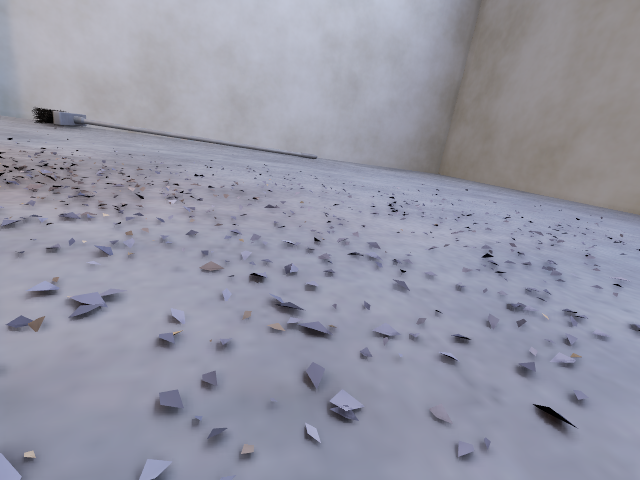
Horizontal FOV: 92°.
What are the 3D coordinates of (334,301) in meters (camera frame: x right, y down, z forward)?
(0.008, 0.036, 0.179)

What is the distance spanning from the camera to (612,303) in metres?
0.239

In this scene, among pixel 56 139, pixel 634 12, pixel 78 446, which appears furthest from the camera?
pixel 634 12

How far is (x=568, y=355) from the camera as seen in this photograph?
0.521ft

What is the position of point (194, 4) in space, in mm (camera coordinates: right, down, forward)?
(-663, -1244, 1617)

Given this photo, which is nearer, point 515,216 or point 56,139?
point 515,216

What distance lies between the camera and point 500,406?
4.62 inches

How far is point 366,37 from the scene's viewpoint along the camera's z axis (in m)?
1.902

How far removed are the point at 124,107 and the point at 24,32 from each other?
1.604 feet

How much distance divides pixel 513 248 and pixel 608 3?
1760 mm

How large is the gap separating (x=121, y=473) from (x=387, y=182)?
3.244ft

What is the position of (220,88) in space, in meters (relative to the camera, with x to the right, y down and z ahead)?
(-0.577, -0.878, 1.774)

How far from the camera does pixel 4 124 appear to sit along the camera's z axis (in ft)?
3.445

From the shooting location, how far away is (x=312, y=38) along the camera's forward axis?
71.70 inches

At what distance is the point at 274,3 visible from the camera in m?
1.713

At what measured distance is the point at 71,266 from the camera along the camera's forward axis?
0.174 m

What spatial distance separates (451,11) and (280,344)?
2564mm

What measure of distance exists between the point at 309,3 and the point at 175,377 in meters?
2.170

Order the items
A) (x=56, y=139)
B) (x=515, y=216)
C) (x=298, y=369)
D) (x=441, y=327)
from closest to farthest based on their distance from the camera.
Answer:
(x=298, y=369) → (x=441, y=327) → (x=515, y=216) → (x=56, y=139)

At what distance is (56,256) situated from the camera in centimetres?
18.3

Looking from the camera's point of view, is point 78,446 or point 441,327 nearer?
point 78,446

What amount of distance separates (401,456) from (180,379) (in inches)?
3.03

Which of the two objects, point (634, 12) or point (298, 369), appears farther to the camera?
point (634, 12)
